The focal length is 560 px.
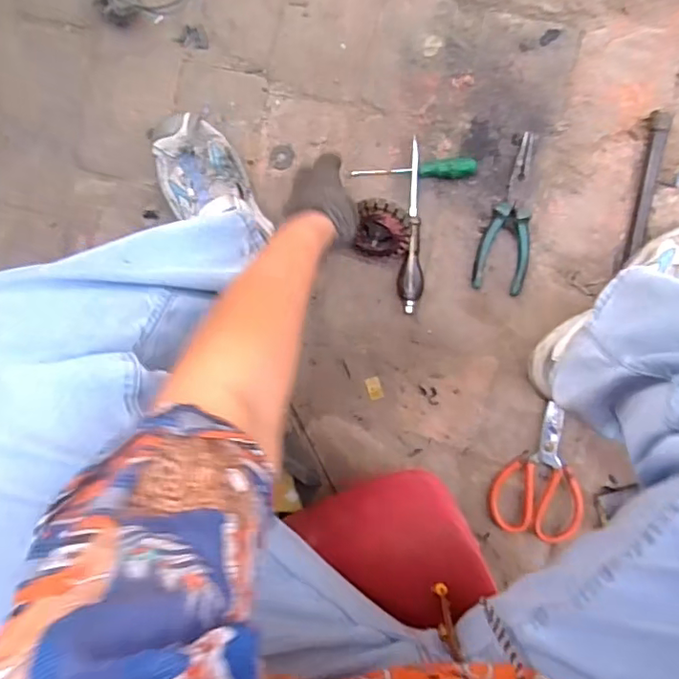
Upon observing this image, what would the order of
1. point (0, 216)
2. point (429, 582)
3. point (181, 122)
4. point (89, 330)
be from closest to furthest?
1. point (89, 330)
2. point (429, 582)
3. point (181, 122)
4. point (0, 216)

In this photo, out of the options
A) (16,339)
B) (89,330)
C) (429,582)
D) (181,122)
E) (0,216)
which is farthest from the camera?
(0,216)

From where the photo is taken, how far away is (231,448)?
27.2cm

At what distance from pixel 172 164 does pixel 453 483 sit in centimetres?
53.2

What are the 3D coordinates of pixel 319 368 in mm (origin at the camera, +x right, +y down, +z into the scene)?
(-26, 38, 731)

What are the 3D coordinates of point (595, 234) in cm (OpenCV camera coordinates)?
(31.1, -12.7, 67.8)

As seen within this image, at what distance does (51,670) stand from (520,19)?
749 millimetres

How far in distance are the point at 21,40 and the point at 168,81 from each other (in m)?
0.201

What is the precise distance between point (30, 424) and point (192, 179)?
43.2 centimetres

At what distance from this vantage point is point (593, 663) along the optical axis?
32.7 cm

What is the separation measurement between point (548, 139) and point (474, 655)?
0.565 meters

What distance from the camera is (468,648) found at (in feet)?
1.370

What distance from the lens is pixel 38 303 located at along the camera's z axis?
0.325 metres

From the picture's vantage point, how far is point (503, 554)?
2.446ft

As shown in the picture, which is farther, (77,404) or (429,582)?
(429,582)

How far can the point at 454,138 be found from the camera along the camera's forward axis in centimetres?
68.5

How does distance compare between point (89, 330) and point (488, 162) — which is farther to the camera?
point (488, 162)

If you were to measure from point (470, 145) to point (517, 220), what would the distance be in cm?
10.9

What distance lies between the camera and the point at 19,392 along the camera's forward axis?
289mm

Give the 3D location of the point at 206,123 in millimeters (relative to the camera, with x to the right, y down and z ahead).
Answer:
(-165, -266, 690)

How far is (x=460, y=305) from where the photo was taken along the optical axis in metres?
0.702

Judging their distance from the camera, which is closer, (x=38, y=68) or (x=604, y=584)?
(x=604, y=584)

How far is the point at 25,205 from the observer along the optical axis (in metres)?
0.766
